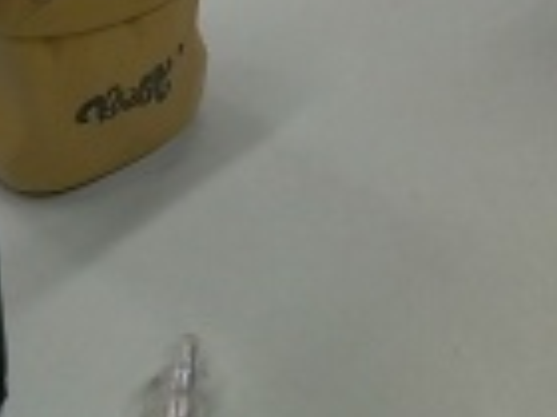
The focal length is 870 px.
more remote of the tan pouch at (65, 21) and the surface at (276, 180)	The surface at (276, 180)
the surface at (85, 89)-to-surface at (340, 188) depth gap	0.039 m
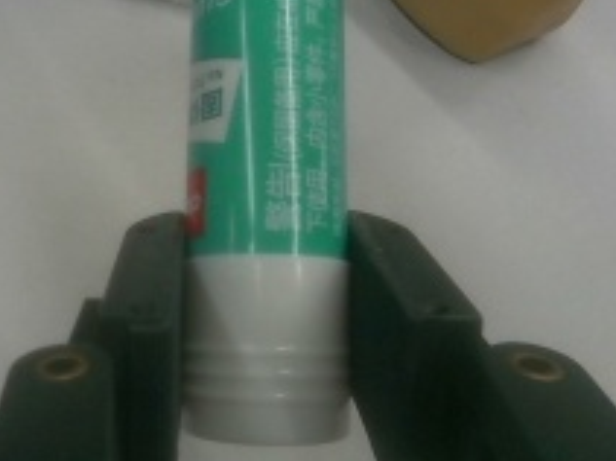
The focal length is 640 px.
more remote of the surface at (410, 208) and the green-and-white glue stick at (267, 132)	The surface at (410, 208)
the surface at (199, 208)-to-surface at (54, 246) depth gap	0.090 m
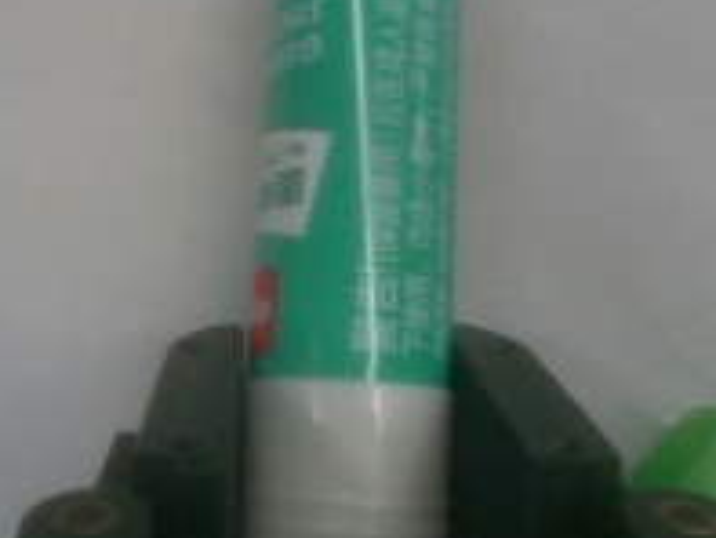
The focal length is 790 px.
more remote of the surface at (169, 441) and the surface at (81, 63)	The surface at (81, 63)
